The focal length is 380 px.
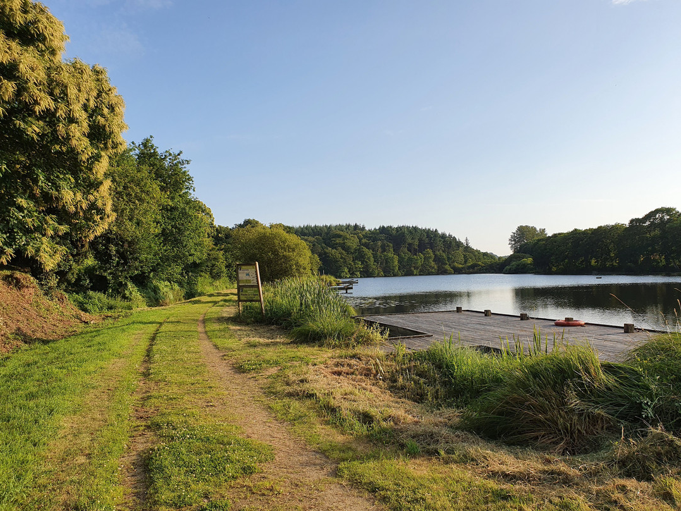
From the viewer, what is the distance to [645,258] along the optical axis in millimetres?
65876

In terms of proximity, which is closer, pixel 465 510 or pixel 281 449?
pixel 465 510

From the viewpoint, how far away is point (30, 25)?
793cm

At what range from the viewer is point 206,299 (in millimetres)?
24380

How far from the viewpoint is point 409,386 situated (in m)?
6.38

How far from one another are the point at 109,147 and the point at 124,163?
9.63 meters

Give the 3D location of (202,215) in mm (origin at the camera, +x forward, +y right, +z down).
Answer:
(29316, -10745, -3108)

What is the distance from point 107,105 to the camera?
1004cm

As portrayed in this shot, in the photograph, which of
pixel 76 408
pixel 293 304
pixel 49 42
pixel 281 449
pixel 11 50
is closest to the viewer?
pixel 281 449

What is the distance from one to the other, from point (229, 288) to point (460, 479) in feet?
129

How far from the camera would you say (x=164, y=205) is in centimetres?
2375

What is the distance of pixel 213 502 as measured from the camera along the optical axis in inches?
113

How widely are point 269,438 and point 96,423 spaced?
6.90ft

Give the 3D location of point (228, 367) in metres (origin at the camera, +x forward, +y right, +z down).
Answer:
(7.27, -2.15, 2.15)

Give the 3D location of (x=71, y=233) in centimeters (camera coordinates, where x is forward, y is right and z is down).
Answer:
(1280, -911, -76)

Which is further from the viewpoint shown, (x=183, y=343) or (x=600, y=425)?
(x=183, y=343)

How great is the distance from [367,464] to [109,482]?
2194mm

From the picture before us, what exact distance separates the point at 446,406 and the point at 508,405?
4.11 ft

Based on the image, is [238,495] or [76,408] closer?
[238,495]

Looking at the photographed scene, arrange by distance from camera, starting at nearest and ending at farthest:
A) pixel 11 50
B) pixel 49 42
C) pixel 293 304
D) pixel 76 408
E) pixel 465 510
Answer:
pixel 465 510 < pixel 76 408 < pixel 11 50 < pixel 49 42 < pixel 293 304

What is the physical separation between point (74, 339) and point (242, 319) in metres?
5.49

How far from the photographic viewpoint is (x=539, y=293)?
1560 inches

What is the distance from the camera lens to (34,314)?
416 inches
